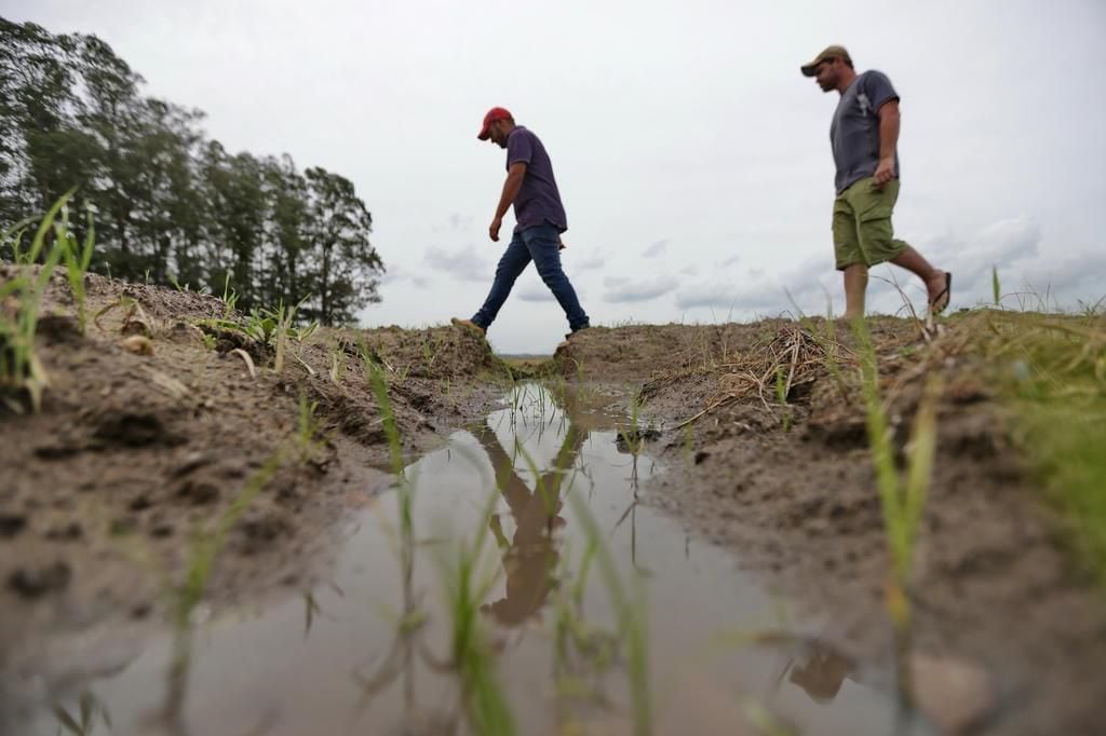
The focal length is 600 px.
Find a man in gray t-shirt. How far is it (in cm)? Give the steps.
Pixel: (867, 179)
Edge pixels: (840, 46), (929, 312)
Apparent size = sqrt((929 - 840)**2 + (312 - 46)**2) = 280 px
Physical size ~ 172.0 cm
Distance from the camera = focal length * physical size / apparent size = 600 * 172.0 / 280 = 368.6 cm
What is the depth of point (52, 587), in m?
0.837
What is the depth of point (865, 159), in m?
3.684
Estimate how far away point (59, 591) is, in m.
0.839
